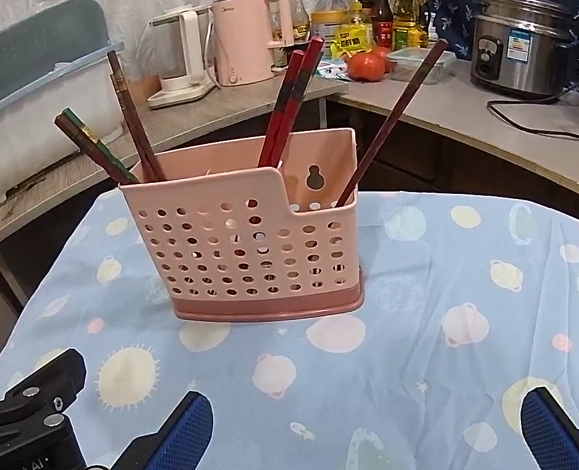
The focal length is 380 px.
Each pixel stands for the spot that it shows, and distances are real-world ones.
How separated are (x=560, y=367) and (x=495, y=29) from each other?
31.09 inches

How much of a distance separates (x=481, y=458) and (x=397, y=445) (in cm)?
6.0

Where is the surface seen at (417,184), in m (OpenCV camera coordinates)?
(0.303, -0.126, 0.885)

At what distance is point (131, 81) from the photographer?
89.8 cm

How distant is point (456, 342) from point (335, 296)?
0.366 feet

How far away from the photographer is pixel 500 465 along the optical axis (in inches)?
7.39

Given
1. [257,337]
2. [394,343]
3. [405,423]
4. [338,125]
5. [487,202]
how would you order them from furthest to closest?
1. [338,125]
2. [487,202]
3. [257,337]
4. [394,343]
5. [405,423]

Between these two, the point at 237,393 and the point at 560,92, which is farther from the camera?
the point at 560,92

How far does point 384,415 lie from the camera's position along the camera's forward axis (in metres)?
0.24

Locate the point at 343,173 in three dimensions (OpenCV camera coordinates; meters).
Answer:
(0.044, -0.052, 0.317)

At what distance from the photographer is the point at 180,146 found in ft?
2.30

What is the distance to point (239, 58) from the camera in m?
0.85

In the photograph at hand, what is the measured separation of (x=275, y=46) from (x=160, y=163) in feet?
2.15

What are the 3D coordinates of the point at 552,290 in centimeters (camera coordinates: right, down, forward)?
(24.7, 4.7, 29.9)

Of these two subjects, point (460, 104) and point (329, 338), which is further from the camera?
point (460, 104)

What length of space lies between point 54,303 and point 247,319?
263 millimetres

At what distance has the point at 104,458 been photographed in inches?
9.72

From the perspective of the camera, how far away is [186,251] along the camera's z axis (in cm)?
31.3

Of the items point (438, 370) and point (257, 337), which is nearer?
point (438, 370)

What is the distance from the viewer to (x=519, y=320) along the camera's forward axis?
282 mm

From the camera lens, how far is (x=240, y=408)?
0.890 feet

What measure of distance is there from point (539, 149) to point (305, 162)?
44.9 cm

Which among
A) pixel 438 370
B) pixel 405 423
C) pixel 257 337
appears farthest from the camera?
pixel 257 337
